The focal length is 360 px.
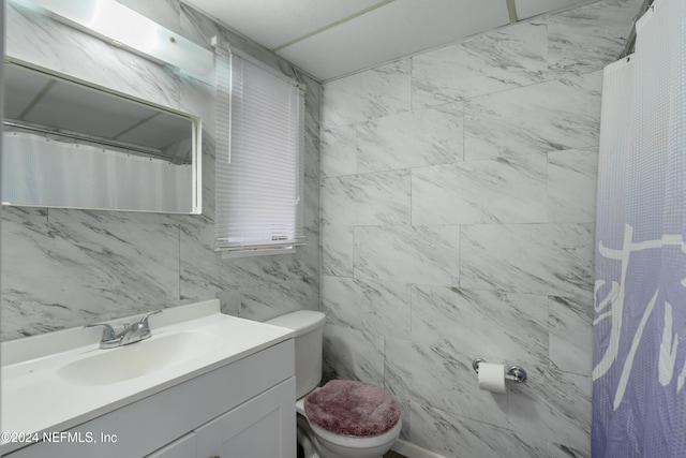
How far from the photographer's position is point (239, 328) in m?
1.43

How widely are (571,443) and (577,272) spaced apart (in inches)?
29.1

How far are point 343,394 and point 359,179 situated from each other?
1.18 meters

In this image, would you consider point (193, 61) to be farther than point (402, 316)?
No

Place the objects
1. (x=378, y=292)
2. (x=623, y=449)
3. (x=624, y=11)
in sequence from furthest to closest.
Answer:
(x=378, y=292) > (x=624, y=11) > (x=623, y=449)

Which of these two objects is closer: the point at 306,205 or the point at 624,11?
the point at 624,11

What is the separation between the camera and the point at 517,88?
1.68 m

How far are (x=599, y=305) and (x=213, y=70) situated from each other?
194cm

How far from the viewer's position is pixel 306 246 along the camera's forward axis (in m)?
2.20

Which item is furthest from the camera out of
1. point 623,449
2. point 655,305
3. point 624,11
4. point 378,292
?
point 378,292

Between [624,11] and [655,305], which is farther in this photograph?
[624,11]

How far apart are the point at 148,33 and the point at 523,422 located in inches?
89.7

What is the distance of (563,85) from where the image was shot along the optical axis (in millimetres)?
1580

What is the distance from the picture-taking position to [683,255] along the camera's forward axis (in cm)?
78

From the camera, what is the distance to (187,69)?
1.53 meters

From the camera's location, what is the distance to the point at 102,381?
1.18 metres

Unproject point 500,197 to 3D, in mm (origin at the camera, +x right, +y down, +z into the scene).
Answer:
(757, -150, 1715)

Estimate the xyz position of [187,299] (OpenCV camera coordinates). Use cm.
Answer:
(-68, 31, 156)

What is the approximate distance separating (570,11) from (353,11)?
3.15ft

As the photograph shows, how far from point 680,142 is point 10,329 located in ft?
6.19

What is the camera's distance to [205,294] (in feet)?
5.36

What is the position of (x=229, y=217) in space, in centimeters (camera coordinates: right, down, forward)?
(-55, -6, 174)

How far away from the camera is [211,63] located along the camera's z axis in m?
1.59
